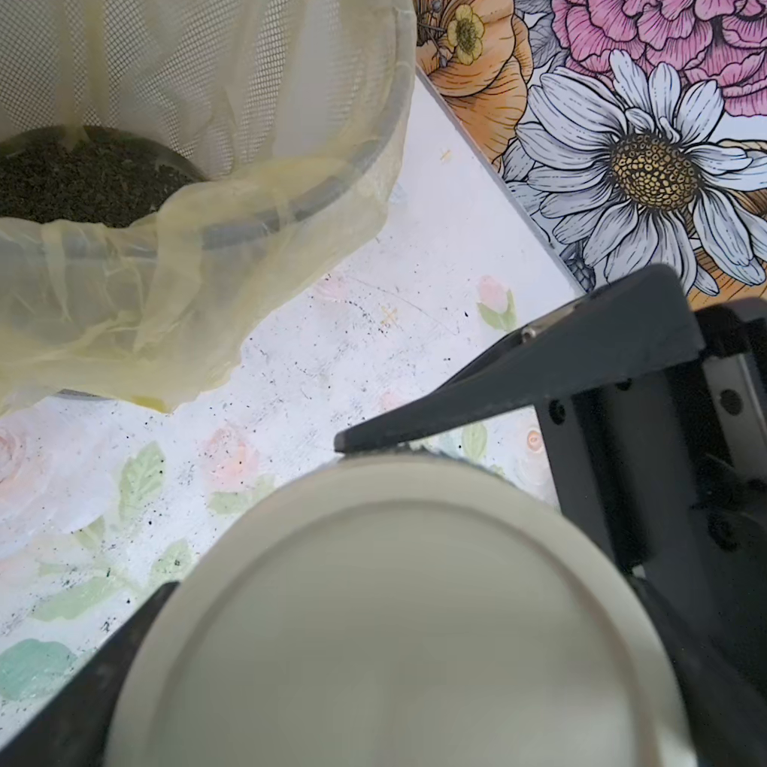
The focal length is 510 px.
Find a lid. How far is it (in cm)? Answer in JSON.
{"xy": [404, 635], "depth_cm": 7.4}
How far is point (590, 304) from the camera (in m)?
0.110
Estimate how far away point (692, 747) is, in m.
0.072
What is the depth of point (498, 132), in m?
0.707
